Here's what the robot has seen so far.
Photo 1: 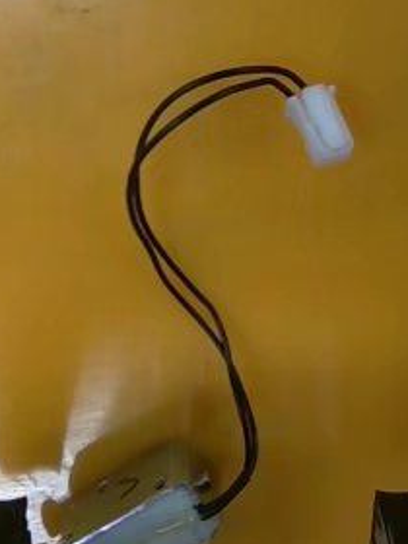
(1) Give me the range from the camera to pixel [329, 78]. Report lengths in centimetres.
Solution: about 9.4 cm
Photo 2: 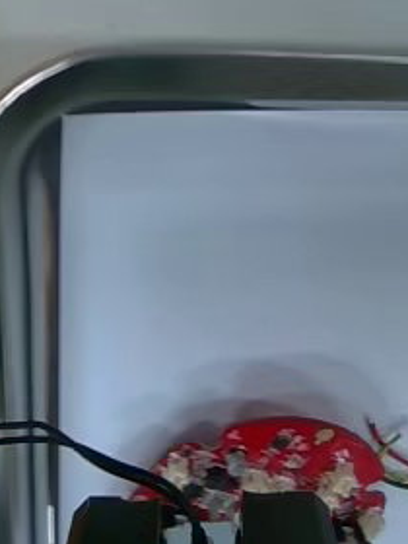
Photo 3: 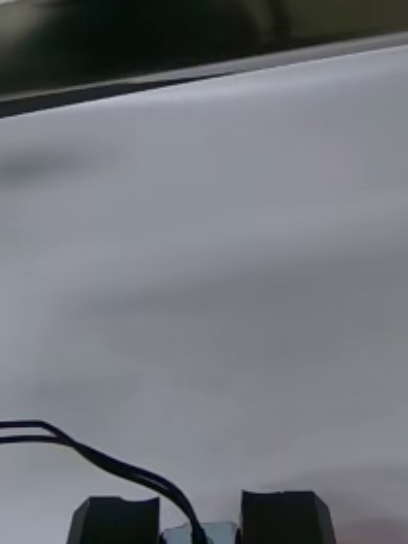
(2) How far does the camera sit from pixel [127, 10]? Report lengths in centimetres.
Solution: about 7.8 cm
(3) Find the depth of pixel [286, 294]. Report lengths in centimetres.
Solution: about 13.3 cm
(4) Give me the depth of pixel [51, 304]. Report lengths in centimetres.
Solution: about 12.9 cm
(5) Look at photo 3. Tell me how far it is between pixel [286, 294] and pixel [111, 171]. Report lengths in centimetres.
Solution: about 3.8 cm
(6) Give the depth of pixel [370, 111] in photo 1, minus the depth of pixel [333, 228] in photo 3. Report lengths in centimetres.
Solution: -3.1 cm
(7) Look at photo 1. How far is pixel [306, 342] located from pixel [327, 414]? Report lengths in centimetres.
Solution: about 1.3 cm
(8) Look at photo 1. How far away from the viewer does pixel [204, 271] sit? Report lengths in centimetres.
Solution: about 10.5 cm
